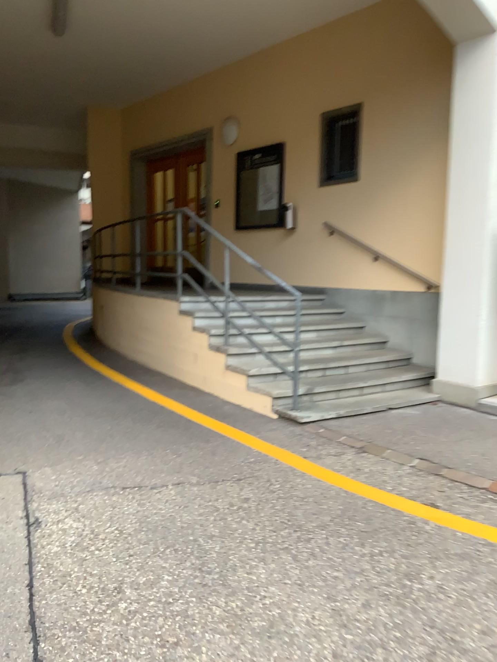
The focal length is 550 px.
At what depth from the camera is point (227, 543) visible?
8.57 feet

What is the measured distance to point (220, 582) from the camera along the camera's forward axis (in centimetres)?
231

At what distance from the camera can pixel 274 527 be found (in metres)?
2.78

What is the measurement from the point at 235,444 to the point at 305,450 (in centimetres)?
49

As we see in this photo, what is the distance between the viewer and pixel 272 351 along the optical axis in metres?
4.82

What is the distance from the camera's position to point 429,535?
2740 mm

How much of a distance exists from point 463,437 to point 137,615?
2907mm

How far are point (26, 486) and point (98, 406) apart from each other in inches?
61.2

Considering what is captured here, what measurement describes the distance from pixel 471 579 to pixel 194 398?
2938mm

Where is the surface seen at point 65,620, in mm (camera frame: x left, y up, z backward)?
(684, -1112, -2053)

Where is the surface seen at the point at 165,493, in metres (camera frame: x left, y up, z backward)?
(0.46, -0.96, -3.08)

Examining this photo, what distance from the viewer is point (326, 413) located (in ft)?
14.8

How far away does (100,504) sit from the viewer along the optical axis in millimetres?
2910

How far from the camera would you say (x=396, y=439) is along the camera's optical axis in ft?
13.4

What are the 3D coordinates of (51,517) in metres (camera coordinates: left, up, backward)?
(0.98, -0.97, -2.75)

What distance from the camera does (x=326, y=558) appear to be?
99.0 inches

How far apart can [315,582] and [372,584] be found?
241 millimetres
